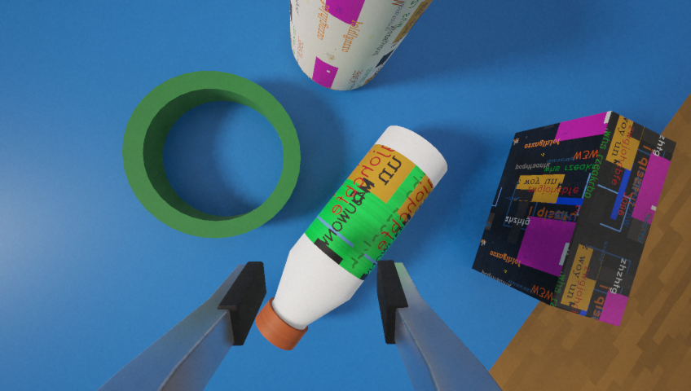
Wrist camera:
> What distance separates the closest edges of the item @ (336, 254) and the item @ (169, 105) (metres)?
0.02
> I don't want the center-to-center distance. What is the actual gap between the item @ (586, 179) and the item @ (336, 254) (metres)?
0.06
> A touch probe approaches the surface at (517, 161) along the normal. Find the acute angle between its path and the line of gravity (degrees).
90
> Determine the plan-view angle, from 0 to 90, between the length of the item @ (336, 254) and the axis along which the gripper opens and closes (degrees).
50
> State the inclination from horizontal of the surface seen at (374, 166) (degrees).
50
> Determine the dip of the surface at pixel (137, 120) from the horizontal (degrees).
0
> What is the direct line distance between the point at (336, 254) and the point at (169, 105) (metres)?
0.13
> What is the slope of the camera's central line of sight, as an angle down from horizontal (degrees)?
79
